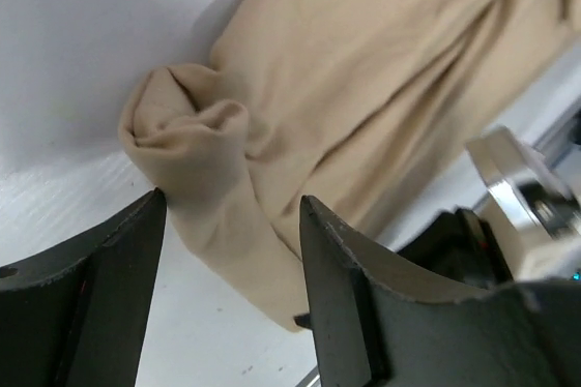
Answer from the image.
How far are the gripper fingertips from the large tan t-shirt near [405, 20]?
roughly 14.8 centimetres
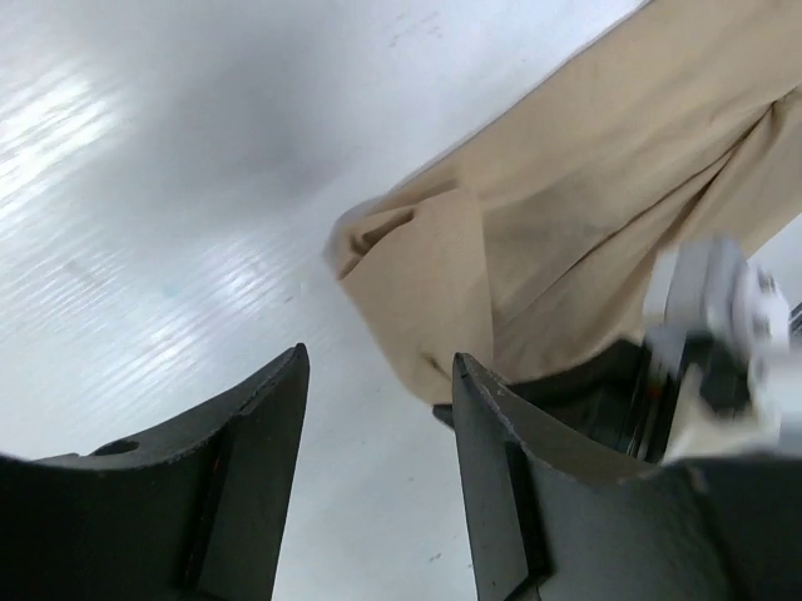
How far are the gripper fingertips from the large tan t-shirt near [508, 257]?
roughly 15.5 centimetres
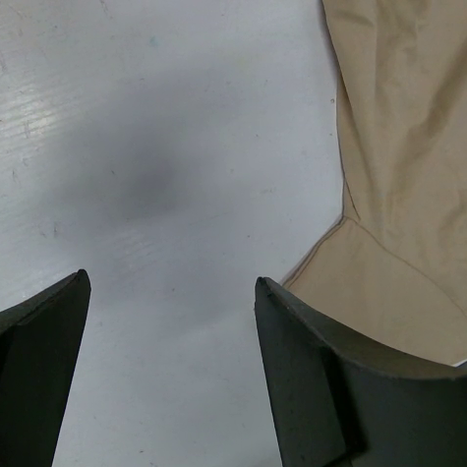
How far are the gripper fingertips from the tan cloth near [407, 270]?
roughly 25.7 centimetres
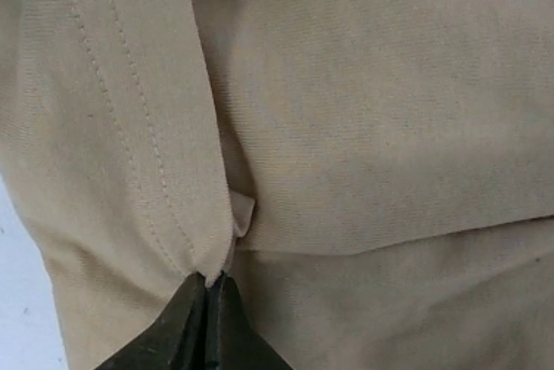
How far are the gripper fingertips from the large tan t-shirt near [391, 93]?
roughly 6.6 centimetres
